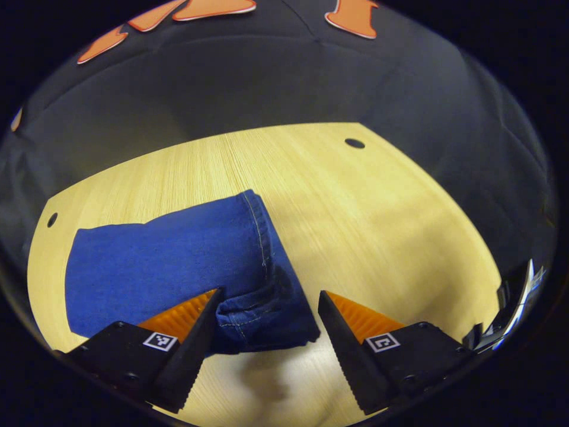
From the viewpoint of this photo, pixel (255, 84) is 12.9 inches away.
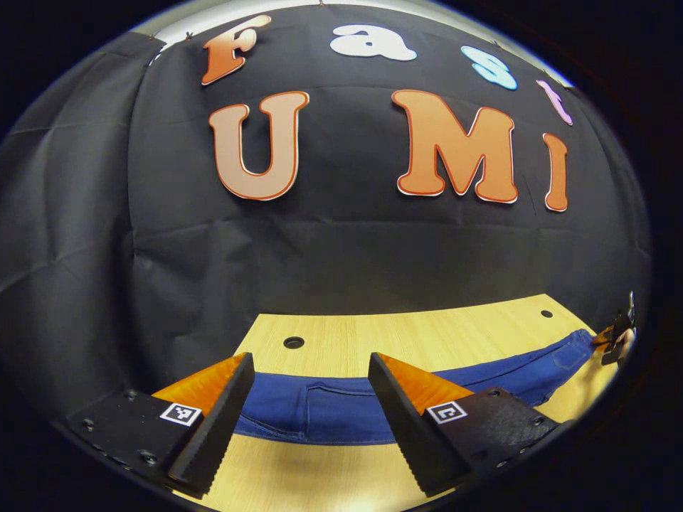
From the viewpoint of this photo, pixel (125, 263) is 16.7 inches away.
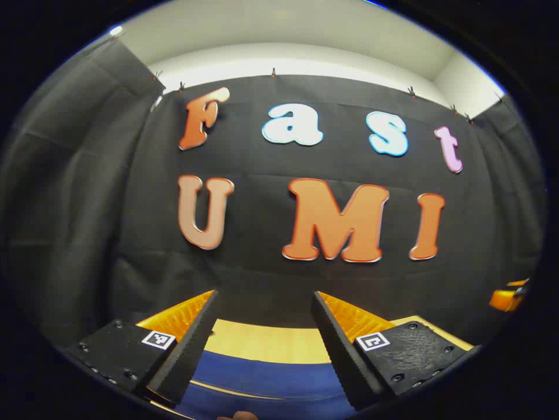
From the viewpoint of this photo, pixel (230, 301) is 30.1 inches away.
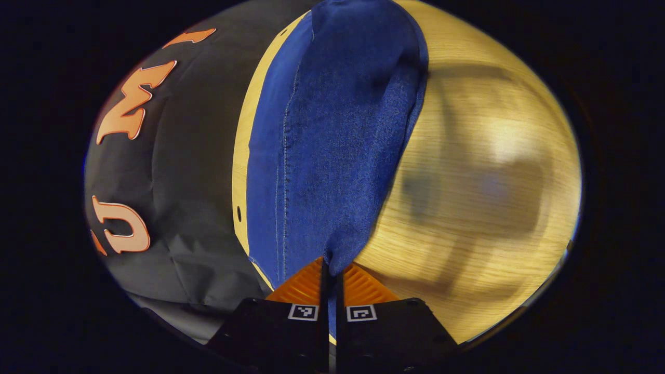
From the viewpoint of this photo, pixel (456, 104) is 2.7 inches away.
